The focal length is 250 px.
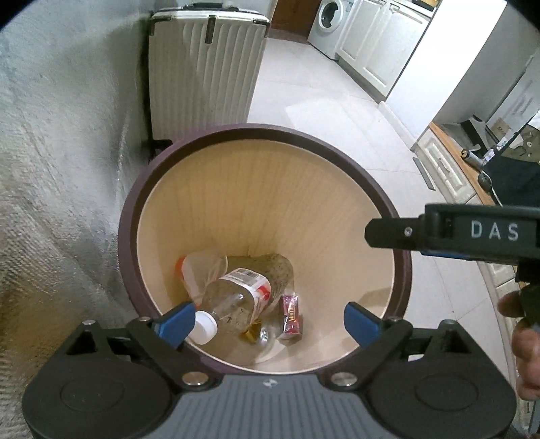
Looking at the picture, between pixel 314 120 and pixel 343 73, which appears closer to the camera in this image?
pixel 314 120

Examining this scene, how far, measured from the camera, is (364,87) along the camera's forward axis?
162.6cm

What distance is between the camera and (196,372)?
2.48 inches

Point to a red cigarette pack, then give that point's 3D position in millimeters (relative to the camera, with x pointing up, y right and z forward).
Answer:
[291, 315], at (-95, 30, 341)

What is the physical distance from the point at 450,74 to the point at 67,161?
1.648 metres

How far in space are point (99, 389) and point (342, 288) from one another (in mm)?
275

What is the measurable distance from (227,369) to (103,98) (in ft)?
1.183

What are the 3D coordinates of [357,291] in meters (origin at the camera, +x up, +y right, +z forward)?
(-0.047, 0.093, 0.256)

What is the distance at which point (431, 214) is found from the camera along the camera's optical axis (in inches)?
3.50

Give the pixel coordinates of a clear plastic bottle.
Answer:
(236, 297)

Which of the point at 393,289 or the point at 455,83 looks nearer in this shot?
the point at 393,289

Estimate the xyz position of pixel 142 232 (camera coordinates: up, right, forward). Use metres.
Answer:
(0.012, -0.100, 0.181)

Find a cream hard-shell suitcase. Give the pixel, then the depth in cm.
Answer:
(202,68), 57.9 cm

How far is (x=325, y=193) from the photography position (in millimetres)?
286

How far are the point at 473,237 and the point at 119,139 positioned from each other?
481 millimetres

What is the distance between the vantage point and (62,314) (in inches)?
5.69

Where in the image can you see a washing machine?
(329, 26)

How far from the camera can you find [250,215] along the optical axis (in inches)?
13.91

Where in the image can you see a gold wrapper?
(251, 336)

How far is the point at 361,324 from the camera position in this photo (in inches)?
4.63

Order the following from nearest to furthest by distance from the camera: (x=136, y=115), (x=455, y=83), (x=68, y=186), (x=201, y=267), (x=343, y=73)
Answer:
(x=68, y=186) → (x=201, y=267) → (x=136, y=115) → (x=455, y=83) → (x=343, y=73)

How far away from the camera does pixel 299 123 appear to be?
1.141 meters
